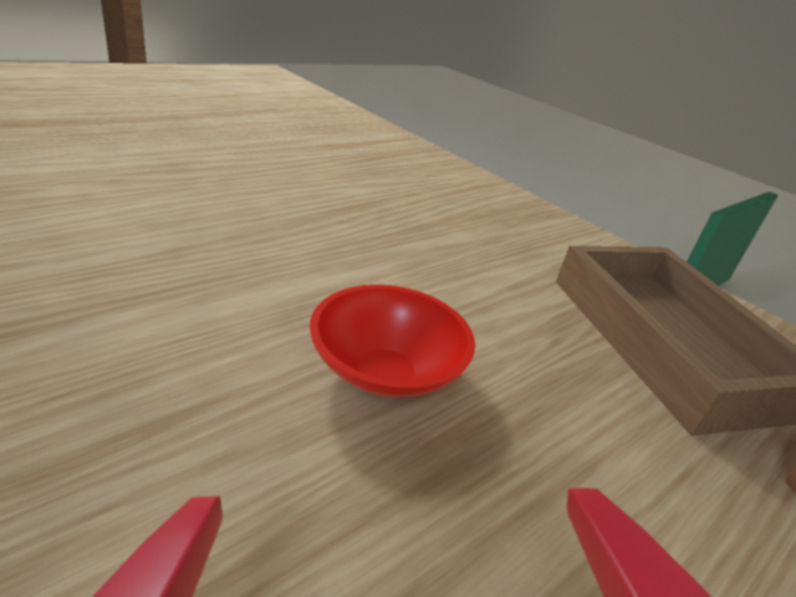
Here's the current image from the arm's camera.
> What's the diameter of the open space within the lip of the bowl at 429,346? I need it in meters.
0.08
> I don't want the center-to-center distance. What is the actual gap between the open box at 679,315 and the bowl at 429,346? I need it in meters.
0.11
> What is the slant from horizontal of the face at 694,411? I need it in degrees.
90
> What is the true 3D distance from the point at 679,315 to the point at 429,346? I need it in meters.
0.19
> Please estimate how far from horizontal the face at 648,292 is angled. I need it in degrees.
0
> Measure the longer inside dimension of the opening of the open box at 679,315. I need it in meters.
0.13
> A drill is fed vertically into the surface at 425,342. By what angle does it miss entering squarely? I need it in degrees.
41
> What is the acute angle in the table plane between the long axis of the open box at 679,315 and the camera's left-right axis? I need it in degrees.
76
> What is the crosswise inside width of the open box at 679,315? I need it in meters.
0.07
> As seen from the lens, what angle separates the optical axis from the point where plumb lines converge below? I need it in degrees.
57
